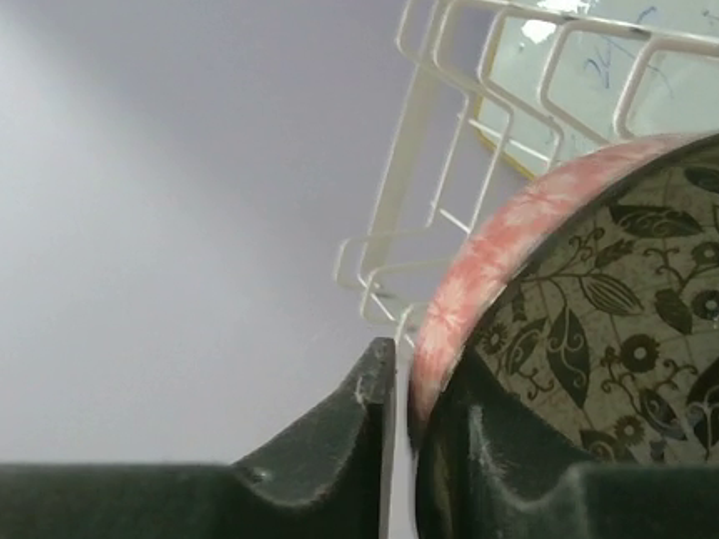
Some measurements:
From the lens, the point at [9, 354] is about 61.1 cm away.
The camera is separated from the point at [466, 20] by 61.6 cm.
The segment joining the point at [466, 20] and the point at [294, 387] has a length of 37.4 cm.
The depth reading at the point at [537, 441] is 8.5 cm.
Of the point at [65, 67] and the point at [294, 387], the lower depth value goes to the point at [294, 387].
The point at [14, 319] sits 61.7 cm from the camera.
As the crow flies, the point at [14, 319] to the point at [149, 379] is 14.0 cm.
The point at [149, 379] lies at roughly 58.8 cm from the camera.
